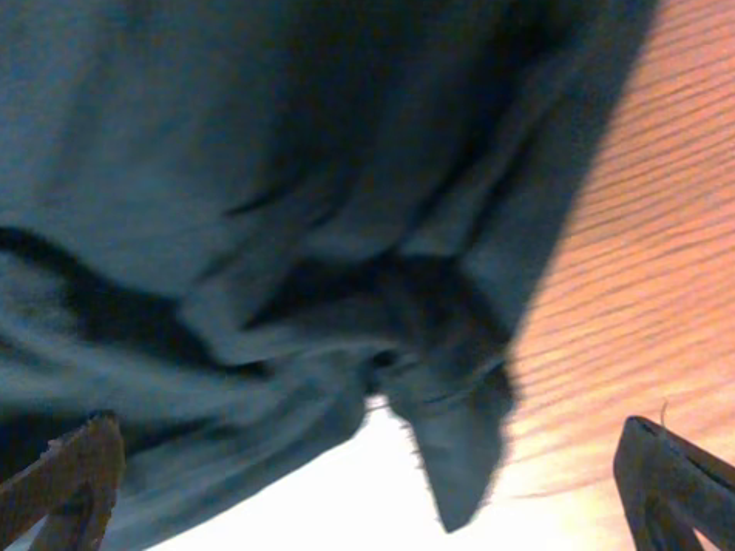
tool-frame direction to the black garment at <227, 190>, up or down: up
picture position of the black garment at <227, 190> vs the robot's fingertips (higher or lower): higher
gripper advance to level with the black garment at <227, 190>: 4 inches
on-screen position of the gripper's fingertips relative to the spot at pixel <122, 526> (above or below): above
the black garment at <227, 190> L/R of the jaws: left
